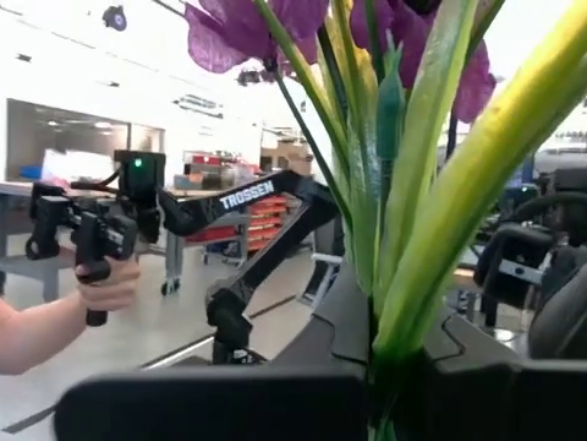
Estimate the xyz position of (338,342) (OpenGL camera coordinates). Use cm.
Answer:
(0.7, -2.0, -6.4)

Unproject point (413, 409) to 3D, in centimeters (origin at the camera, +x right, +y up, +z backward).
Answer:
(2.1, -3.3, -6.7)

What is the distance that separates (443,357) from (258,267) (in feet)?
2.156

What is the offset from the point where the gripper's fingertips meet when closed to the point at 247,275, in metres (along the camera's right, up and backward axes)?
(-0.097, -0.077, -0.588)

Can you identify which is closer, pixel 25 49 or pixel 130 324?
pixel 130 324

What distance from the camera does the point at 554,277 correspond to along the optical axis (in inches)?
10.40

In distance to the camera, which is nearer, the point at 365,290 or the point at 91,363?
the point at 365,290

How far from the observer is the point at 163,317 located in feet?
10.783

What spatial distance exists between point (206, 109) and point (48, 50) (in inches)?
69.86

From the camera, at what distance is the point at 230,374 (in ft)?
0.114

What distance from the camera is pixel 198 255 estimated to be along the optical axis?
518.2cm

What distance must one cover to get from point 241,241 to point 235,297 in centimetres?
406.4

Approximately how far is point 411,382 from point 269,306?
11.676 ft

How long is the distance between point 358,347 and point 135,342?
3.098 m

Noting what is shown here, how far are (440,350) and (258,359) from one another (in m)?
0.720

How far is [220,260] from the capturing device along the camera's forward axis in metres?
5.053

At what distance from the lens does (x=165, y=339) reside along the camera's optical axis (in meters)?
2.902

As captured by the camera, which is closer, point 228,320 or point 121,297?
point 121,297

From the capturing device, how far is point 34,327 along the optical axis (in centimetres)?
60.5

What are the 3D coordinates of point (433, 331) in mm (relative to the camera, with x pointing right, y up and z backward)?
(24, -19, -66)

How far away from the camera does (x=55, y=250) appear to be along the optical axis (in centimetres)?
58.8

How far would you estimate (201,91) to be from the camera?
201.22 inches

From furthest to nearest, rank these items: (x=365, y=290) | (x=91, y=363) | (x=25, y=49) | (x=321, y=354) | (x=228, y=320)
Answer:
1. (x=25, y=49)
2. (x=91, y=363)
3. (x=228, y=320)
4. (x=365, y=290)
5. (x=321, y=354)

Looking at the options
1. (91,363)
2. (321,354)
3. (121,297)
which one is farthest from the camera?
(91,363)

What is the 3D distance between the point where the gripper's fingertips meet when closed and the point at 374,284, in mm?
24

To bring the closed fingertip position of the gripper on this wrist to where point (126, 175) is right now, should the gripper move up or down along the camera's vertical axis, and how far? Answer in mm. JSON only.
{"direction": "up", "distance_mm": 86}

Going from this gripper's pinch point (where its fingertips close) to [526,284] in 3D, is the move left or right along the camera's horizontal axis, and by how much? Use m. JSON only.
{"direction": "right", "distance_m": 0.155}
